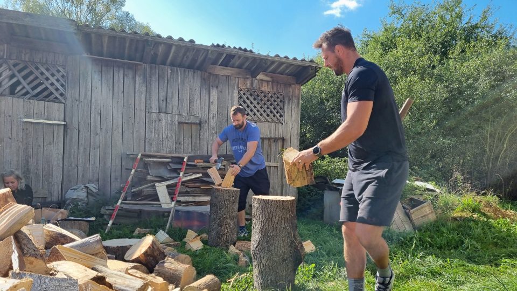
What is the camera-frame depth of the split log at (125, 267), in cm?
311.1
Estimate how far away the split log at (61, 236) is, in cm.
323.0
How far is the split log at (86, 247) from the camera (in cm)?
294.5
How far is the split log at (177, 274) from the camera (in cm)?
304.1
